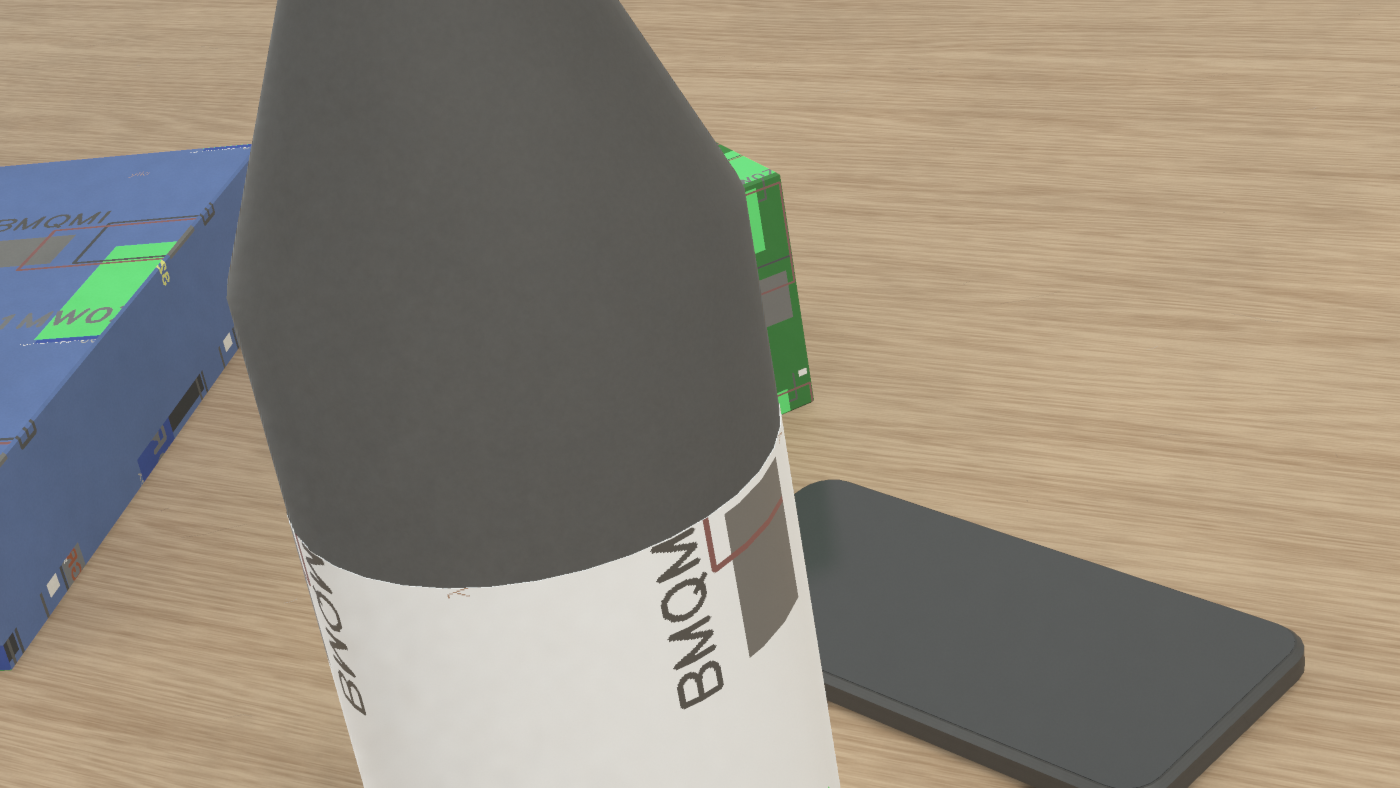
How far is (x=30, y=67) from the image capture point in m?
1.071

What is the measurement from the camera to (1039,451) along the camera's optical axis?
24.15 inches

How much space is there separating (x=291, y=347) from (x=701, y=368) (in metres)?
0.056

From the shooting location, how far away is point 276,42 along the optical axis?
30.4cm

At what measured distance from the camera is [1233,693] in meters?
0.494

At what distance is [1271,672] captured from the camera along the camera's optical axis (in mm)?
498

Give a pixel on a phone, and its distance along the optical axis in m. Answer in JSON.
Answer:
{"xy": [1028, 648], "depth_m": 0.520}

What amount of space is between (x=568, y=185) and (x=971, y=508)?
1.039ft

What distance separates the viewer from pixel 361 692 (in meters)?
0.334

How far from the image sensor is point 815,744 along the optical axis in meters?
0.354

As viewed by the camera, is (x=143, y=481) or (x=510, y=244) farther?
(x=143, y=481)

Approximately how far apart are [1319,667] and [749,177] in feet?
0.685

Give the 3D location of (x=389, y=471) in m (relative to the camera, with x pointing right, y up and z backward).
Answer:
(-0.042, -0.010, -0.304)

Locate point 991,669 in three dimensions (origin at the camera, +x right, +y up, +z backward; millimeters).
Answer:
(67, -63, -515)

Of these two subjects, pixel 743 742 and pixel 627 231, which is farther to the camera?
pixel 743 742

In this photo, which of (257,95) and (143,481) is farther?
(257,95)

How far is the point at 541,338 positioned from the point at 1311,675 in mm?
276

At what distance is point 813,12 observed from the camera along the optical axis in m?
0.964
